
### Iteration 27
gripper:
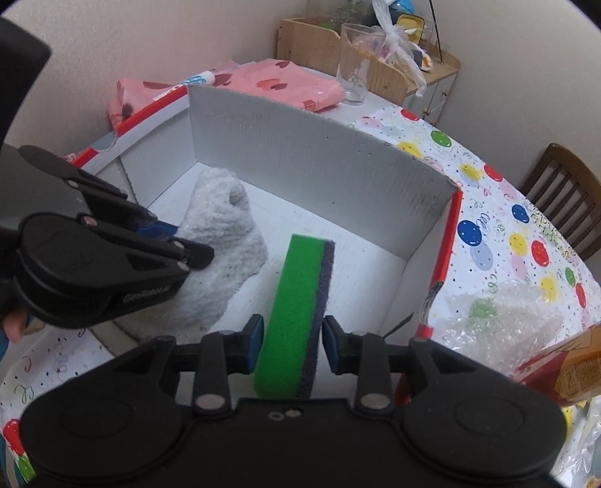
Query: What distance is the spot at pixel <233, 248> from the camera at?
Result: 215 millimeters.
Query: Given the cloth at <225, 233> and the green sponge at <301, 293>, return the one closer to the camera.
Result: The green sponge.

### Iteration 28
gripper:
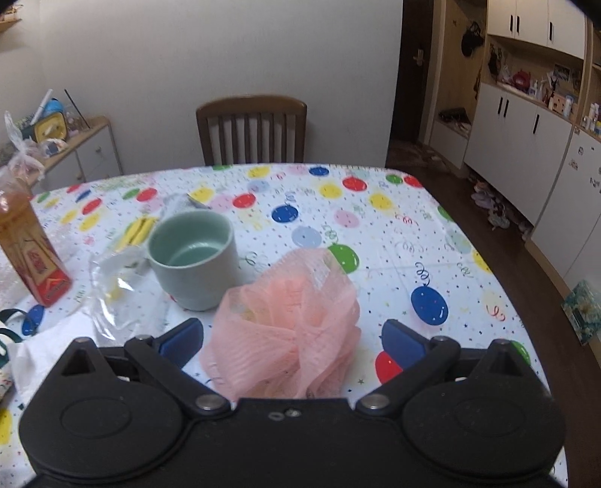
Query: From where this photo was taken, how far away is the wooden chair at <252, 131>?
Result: 1117 millimeters.
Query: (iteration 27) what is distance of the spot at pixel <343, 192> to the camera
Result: 257 millimeters.
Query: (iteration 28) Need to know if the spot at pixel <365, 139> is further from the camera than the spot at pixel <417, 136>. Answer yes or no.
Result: No.
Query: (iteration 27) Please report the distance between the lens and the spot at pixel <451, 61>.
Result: 716 millimeters.
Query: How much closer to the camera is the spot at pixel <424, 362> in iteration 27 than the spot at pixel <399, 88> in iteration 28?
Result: 2300 millimeters.
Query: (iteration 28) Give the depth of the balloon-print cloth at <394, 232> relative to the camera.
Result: 382 millimeters.
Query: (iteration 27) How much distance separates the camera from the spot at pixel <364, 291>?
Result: 255 millimeters.
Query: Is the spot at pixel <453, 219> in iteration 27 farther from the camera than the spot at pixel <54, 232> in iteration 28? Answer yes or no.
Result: No.
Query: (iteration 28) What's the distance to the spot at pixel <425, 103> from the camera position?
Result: 2458 millimeters.
